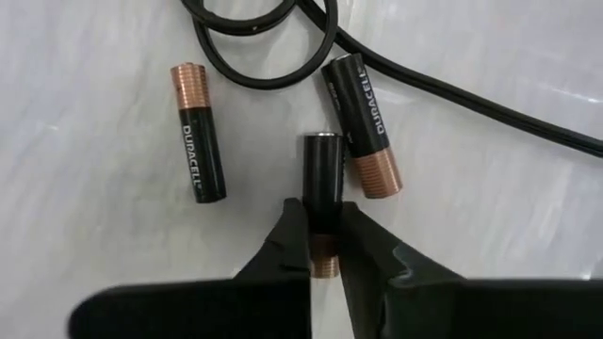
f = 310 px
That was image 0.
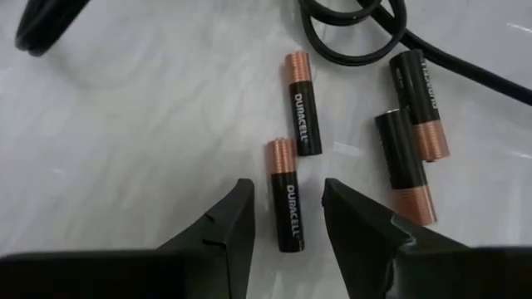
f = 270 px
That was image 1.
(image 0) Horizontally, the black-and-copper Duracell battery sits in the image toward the left.
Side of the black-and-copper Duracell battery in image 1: right.
